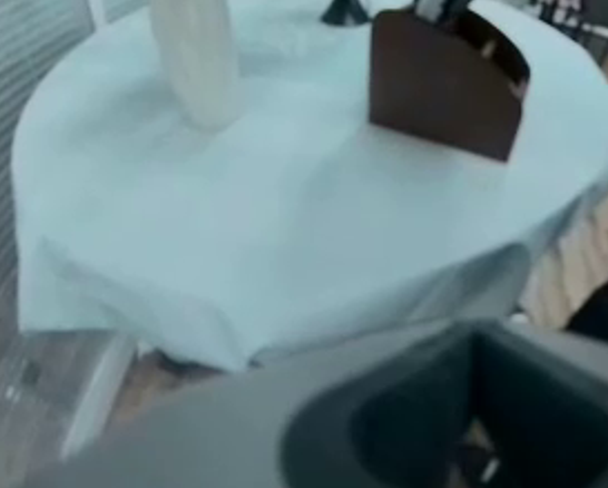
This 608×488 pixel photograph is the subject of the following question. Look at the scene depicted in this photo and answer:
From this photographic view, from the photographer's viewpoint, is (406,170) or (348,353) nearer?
(348,353)

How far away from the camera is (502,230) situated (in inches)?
9.30

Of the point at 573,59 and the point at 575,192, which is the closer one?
the point at 575,192

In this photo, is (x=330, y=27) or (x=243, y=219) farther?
(x=330, y=27)

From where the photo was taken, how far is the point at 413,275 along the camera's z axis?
0.768 feet

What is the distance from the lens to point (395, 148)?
0.312 meters

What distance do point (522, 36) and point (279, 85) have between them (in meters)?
0.483

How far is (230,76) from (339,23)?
306mm

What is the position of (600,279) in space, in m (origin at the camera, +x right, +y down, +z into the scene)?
(1.004, 0.194, 0.899)

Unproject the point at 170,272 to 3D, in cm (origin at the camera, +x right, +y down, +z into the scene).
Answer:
(-9.8, 2.3, 27.1)

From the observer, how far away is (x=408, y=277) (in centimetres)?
23.4

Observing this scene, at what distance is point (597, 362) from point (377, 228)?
20.5cm

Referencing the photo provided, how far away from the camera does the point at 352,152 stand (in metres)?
0.318

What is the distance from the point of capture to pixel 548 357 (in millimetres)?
72

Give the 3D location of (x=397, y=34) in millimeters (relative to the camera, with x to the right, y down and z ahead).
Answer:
(65, -174, 243)

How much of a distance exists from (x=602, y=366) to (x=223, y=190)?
29.8cm

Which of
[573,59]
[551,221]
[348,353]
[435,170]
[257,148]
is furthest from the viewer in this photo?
[573,59]

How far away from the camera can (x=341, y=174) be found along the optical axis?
0.302m

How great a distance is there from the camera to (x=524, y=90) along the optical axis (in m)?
0.262

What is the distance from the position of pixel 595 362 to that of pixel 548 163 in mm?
289

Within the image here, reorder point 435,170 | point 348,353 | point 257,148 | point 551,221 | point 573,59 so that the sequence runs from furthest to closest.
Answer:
1. point 573,59
2. point 257,148
3. point 435,170
4. point 551,221
5. point 348,353

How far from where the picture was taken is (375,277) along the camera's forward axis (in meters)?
0.239

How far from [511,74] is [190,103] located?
0.331 meters
